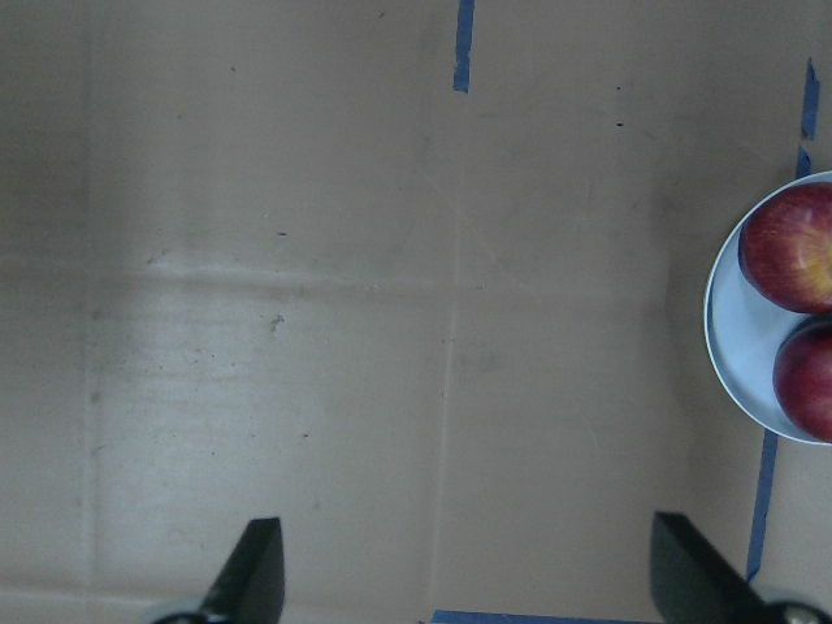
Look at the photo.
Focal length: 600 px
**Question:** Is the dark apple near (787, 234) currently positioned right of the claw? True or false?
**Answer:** True.

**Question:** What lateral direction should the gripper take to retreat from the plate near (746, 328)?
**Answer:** left

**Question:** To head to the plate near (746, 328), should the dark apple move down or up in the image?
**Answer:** down

